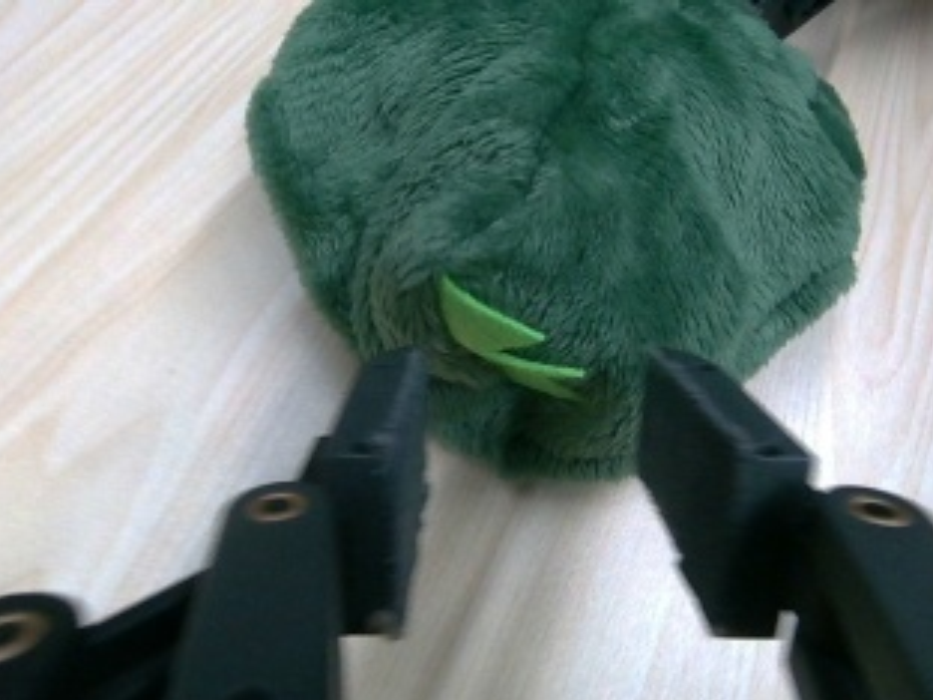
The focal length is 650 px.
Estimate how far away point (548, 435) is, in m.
0.147
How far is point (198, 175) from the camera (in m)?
0.195
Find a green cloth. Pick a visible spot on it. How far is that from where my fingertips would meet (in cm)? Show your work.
Where the fingertips would meet: pixel (534, 402), depth ≈ 11.4 cm
Green cloth: pixel (569, 172), depth ≈ 12.7 cm
Ahead = object depth − fingertip depth = 12.7 − 11.4 = 1.3 cm
Right of the fingertips ≈ 0.8 cm
Down from the fingertips ≈ -4.4 cm
Total distance = √(ahead² + right² + down²) = √(1.3² + 0.8² + (-4.4)²) = 4.7 cm
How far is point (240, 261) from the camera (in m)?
0.182
